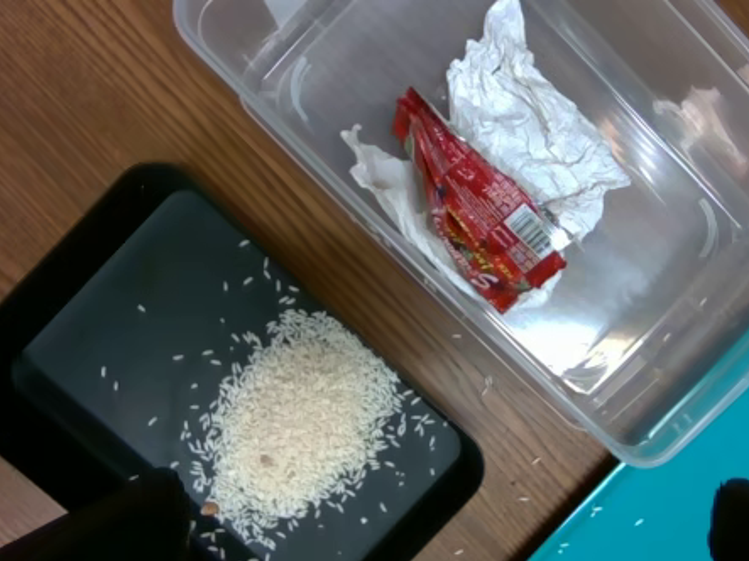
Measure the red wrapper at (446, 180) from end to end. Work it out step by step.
Physical size ≈ 13.0 cm
Edge pixels: (394, 121), (540, 286)
Size in pixels = √((540 - 394)² + (286 - 121)²) = 220 px
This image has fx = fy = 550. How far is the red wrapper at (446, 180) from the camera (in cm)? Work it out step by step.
Depth = focal length × physical size / size in pixels = 550 × 13.0 / 220 = 32.5 cm
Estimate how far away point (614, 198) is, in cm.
36.0
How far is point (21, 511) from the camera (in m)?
0.342
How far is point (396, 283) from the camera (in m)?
0.354
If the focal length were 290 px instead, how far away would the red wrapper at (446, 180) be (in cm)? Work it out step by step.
Depth = focal length × physical size / size in pixels = 290 × 13.0 / 220 = 17.1 cm
